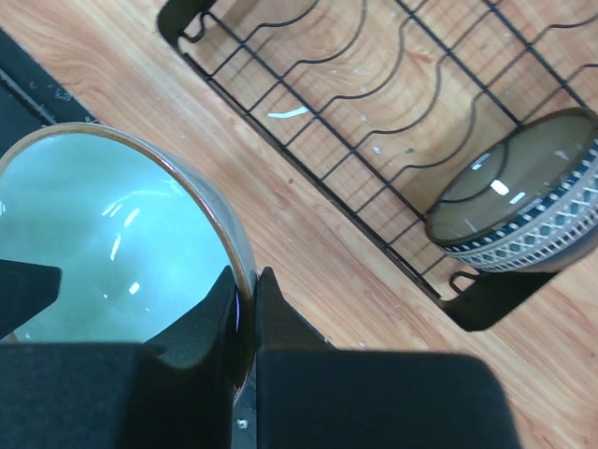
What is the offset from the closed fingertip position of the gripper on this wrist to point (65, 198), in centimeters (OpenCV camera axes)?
(-7.6, -2.9, 0.6)

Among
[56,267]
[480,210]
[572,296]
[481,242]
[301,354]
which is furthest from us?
[572,296]

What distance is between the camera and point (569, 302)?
0.346 metres

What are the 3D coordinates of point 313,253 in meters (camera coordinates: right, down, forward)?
(0.011, 0.023, 0.333)

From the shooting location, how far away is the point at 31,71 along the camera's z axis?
297 millimetres

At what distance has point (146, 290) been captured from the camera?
17.2 cm

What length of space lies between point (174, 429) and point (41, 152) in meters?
0.127

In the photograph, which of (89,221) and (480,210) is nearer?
(89,221)

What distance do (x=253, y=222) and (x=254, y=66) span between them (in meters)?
0.119

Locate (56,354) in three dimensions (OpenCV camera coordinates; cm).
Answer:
(-2.0, 1.1, 3.2)

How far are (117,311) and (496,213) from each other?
0.243 meters

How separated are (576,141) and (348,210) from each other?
0.138m

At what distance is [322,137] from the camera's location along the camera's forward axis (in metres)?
0.311

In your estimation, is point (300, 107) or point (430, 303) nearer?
point (300, 107)

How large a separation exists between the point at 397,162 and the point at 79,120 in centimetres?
25.4

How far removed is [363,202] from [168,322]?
0.196 m

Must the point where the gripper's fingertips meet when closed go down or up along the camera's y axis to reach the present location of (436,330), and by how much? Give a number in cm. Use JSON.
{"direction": "down", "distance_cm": 7.1}

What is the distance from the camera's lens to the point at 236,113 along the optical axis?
30.5 cm

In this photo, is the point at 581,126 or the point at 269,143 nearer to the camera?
the point at 581,126

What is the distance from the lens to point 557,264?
23.3 centimetres

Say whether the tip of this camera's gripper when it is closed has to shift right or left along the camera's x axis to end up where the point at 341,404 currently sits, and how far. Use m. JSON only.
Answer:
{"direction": "right", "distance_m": 0.021}

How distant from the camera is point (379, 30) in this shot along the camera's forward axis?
294 millimetres

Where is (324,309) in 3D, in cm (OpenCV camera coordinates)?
(2.1, 7.2, 34.5)

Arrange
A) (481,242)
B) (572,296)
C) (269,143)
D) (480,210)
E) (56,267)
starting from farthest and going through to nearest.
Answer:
(572,296) > (269,143) > (480,210) > (481,242) > (56,267)

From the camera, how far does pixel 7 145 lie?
1.004ft

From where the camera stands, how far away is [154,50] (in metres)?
0.294

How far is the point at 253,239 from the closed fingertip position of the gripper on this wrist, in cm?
18.3
